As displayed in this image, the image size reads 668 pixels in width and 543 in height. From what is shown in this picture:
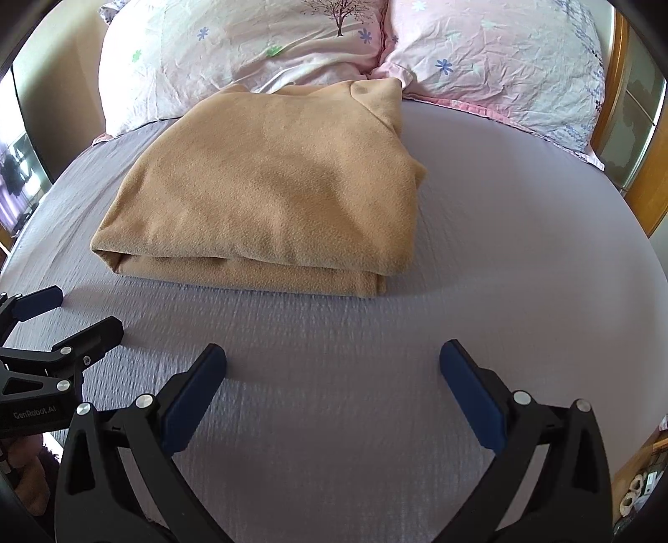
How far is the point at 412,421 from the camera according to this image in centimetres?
11.0

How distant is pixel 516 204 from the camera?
19.0 cm

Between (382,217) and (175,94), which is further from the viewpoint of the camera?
(175,94)

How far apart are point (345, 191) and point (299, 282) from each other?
0.06 meters

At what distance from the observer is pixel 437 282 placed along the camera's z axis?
0.15 m

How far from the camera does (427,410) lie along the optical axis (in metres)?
0.11

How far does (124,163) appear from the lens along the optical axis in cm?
26.1

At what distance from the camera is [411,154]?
22.7 centimetres

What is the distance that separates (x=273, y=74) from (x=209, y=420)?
0.42 m

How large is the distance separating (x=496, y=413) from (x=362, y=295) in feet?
0.31

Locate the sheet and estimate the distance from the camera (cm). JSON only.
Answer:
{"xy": [501, 272], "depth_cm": 15.4}

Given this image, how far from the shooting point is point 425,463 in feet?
0.31

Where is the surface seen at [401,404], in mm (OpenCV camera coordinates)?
(37, 68, 115)

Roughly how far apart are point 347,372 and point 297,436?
43 millimetres

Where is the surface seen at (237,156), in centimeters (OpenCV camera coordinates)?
(-6.4, -8.1, 15.8)

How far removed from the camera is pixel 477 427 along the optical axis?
2.76 inches

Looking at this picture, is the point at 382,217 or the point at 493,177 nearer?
the point at 382,217

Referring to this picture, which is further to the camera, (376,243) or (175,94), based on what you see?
(175,94)
